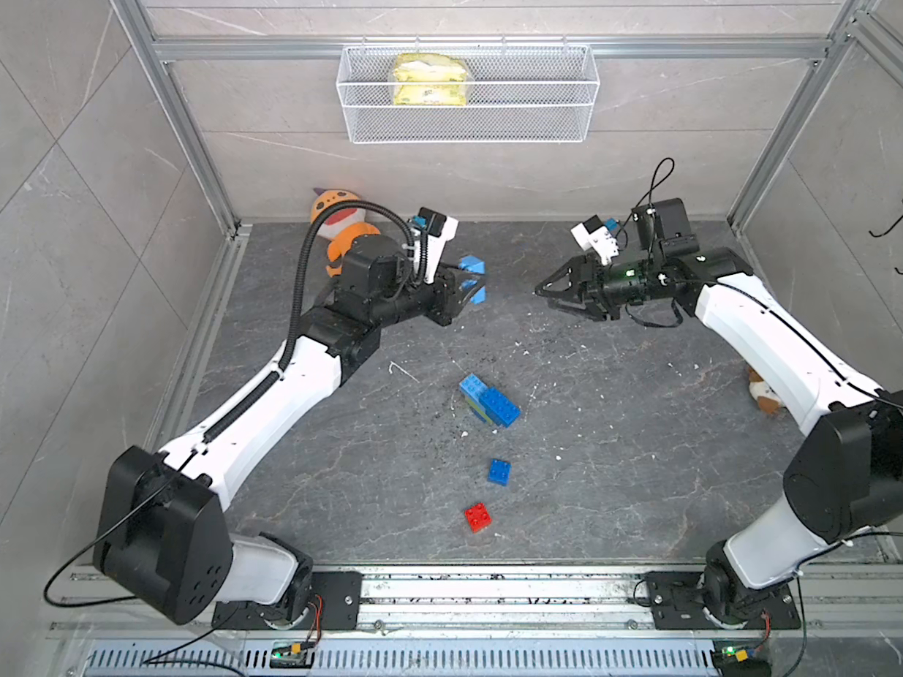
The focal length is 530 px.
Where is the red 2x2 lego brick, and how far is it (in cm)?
(478, 516), 81.2 cm
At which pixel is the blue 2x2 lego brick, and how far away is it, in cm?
(499, 472), 84.9 cm
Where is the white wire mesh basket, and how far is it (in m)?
(417, 95), 0.883 m
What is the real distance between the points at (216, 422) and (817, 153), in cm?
109.7
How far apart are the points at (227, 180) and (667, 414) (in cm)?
101.3
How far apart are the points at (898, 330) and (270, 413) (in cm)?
94.0
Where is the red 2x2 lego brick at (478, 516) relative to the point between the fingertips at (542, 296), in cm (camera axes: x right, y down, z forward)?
-9.5, 33.6, 1.5
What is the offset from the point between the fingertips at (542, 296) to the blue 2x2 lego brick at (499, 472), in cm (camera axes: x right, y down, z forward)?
-5.9, 28.4, 5.2
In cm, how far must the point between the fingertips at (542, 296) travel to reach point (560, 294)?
5.8
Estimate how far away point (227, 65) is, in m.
0.979
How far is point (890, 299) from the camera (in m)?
0.857
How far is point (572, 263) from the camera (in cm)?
74.6
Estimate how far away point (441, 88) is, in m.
0.886
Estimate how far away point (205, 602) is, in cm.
44.9
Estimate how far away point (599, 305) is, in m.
0.729
